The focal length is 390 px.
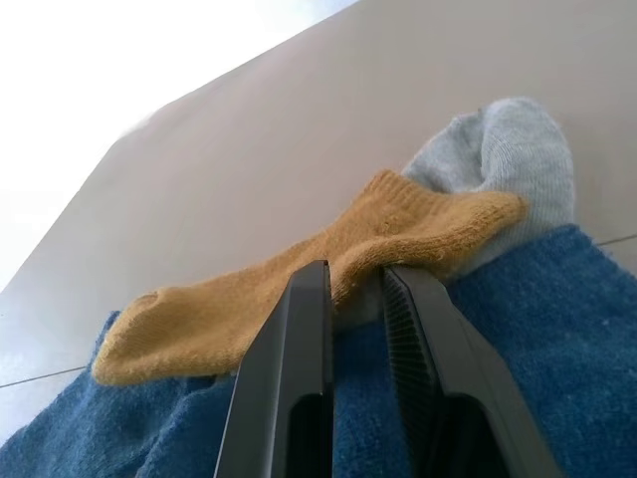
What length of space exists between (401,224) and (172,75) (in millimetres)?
601

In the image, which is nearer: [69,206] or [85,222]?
[85,222]

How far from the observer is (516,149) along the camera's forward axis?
0.128 metres

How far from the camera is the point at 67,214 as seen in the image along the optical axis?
51.0 centimetres

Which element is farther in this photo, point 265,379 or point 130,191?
point 130,191

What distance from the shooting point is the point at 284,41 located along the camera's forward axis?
0.559 meters

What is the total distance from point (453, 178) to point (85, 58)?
68.2 cm

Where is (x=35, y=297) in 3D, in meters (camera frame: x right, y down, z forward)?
(-0.257, 0.050, 0.353)

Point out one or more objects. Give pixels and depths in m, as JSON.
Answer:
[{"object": "mustard sock", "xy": [261, 290], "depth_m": 0.159}, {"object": "blue sock", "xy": [536, 329], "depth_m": 0.092}]

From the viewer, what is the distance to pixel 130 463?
0.410ft

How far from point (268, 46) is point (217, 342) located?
1.769 feet

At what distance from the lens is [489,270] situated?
0.106 meters

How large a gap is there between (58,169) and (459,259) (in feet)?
2.882

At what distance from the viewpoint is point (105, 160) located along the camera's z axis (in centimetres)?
63.9

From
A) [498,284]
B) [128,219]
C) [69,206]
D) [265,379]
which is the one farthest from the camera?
[69,206]

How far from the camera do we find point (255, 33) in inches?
21.77

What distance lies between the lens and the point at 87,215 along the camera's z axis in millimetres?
457

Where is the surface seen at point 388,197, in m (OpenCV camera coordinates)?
(0.026, -0.016, 0.146)
